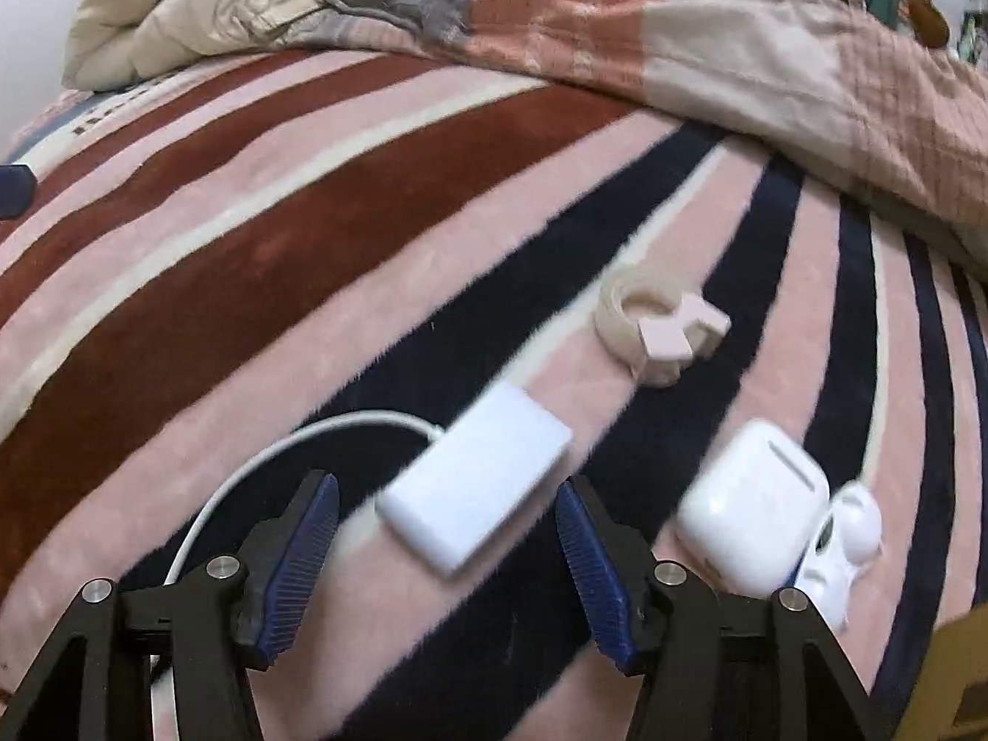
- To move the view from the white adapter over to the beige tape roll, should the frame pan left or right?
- right
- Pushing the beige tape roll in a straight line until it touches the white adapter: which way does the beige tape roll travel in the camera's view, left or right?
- left
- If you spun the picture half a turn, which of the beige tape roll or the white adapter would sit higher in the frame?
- the white adapter
